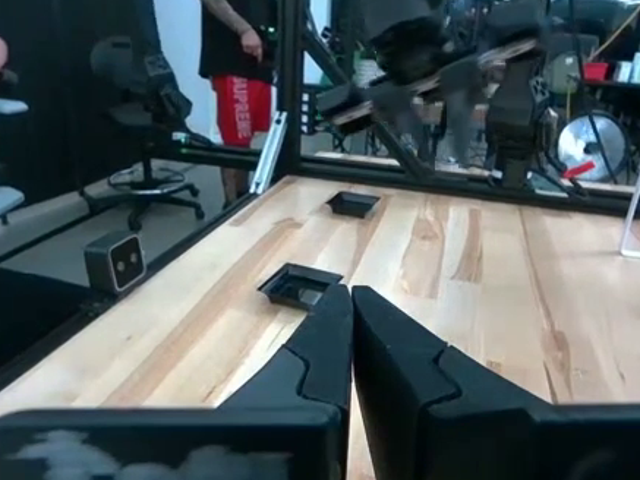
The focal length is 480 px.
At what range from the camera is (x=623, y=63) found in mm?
3538

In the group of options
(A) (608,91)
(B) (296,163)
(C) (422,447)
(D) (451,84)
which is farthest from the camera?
(A) (608,91)

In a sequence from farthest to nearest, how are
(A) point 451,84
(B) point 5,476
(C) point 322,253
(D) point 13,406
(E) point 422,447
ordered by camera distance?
1. (C) point 322,253
2. (A) point 451,84
3. (D) point 13,406
4. (E) point 422,447
5. (B) point 5,476

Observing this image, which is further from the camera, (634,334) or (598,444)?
(634,334)

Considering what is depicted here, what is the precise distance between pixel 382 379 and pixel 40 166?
11.482 ft

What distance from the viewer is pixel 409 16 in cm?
33.2

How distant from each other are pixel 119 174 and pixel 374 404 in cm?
378.9

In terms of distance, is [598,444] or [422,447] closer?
[598,444]

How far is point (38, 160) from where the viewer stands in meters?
3.006

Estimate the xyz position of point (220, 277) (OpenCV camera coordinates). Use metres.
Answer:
(-0.101, 0.038, 0.481)

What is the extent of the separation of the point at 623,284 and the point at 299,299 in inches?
13.82

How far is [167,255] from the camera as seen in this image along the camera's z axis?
0.523 metres

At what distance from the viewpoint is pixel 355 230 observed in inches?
24.23

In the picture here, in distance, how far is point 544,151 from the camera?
70.2 centimetres

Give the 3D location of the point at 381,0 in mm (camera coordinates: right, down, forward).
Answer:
(44, -172, 338)

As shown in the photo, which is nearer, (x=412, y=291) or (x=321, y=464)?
(x=321, y=464)

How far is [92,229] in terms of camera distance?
3009mm

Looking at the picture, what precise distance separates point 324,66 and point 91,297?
49.4cm

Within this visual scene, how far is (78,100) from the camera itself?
3091 millimetres

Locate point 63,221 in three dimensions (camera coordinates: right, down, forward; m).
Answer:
(-1.676, -0.120, 3.085)

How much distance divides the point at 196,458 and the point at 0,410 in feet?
1.115

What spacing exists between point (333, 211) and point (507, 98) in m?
0.289

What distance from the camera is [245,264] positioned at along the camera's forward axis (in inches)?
20.16
